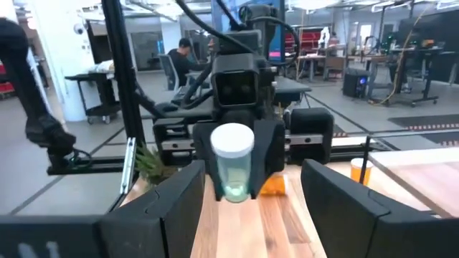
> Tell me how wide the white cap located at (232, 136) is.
Just about 2.8 centimeters.
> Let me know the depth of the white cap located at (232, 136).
The white cap located at (232, 136) sits about 15.3 centimeters away.
